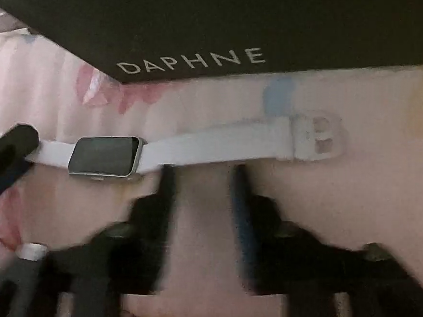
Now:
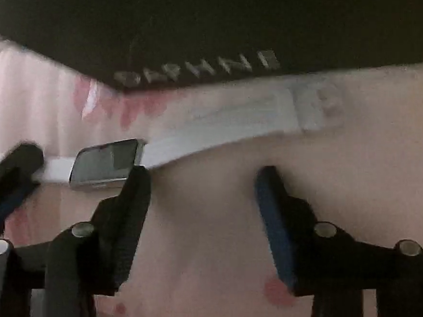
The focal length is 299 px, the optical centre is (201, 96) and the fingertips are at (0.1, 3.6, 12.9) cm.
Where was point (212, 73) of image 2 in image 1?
[206, 67]
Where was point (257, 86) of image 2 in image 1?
[248, 82]
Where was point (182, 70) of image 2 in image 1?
[179, 62]
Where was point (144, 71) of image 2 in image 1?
[144, 62]
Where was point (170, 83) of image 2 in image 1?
[167, 73]
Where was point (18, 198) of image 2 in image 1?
[12, 176]
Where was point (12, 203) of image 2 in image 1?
[6, 181]
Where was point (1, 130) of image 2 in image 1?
[1, 114]
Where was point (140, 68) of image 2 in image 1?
[141, 60]
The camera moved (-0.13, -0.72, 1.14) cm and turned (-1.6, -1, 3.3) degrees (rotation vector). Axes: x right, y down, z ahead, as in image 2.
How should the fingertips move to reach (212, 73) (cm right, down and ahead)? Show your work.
Match in image 1: (206, 67)
Lens distortion: small
Without the rotation = (206, 67) rotated by (1.6, 1, -3.3) degrees = (209, 58)
Disparity in y = 58 − 73 = -15 px
Pixels from centre = 58 − 96 = -38 px
Depth = (focal length × move down − pixels from centre × move ahead) / disparity = (299 × (-0.72) − (-38) × 1.14) / (-15) = (-215.28 − (-43.32)) / (-15) = -171.96 / (-15) = 11.5 cm
Right of the camera = (x − centre x) × depth / focal length = (212 − 201) × 11.5 / 299 = 0.4 cm
Down from the camera = (y − centre y) × depth / focal length = (73 − 96) × 11.5 / 299 = -0.9 cm
From the fingertips = (right, down, depth) − fingertips = (0.4, -0.9, 11.5) − (0.1, 3.6, 12.9) = (0.3, -4.5, -1.4) cm
Would the fingertips close on that exact spot? no
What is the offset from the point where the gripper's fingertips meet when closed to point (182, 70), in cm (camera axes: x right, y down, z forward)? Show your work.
Match in image 1: (179, 62)
Lens distortion: small
Without the rotation = (179, 62) rotated by (1.6, 1, -3.3) degrees = (182, 55)
Disparity in y = 55 − 70 = -15 px
Pixels from centre = 55 − 96 = -41 px
Depth = (focal length × move down − pixels from centre × move ahead) / disparity = (299 × (-0.72) − (-41) × 1.14) / (-15) = (-215.28 − (-46.74)) / (-15) = -168.54 / (-15) = 11.2 cm
Right of the camera = (x − centre x) × depth / focal length = (182 − 201) × 11.2 / 299 = -0.7 cm
Down from the camera = (y − centre y) × depth / focal length = (70 − 96) × 11.2 / 299 = -1.0 cm
From the fingertips = (right, down, depth) − fingertips = (-0.7, -1.0, 11.2) − (0.1, 3.6, 12.9) = (-0.8, -4.6, -1.7) cm
Would the fingertips close on that exact spot? no
